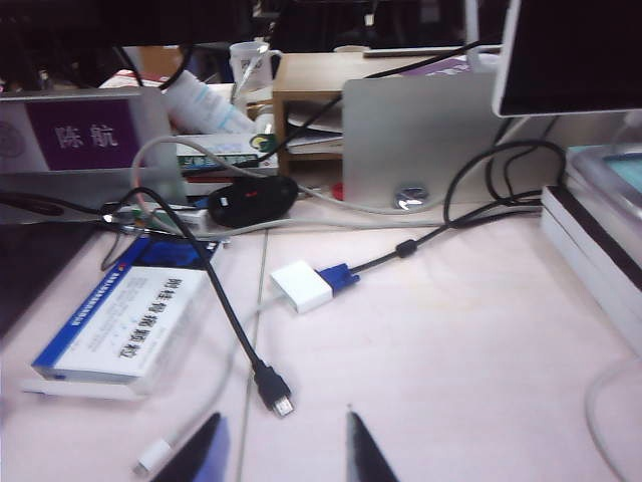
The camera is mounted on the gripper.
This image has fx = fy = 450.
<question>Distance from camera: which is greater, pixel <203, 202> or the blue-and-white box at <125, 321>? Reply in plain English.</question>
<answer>Looking at pixel <203, 202> and the blue-and-white box at <125, 321>, the one further back is pixel <203, 202>.</answer>
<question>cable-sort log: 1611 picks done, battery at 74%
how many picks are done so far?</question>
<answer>1611 picks</answer>
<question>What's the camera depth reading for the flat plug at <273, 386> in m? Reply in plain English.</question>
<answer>The flat plug at <273, 386> sits 0.351 meters from the camera.</answer>
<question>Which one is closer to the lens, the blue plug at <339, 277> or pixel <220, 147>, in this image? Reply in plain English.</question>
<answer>In this photo, of the blue plug at <339, 277> and pixel <220, 147>, the one closer to the camera is the blue plug at <339, 277>.</answer>
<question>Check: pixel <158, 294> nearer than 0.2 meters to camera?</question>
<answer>no</answer>
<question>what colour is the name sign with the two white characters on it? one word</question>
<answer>Purple</answer>
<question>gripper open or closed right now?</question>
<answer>It's open</answer>
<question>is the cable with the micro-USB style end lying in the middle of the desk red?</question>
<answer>No, that cable is black.</answer>
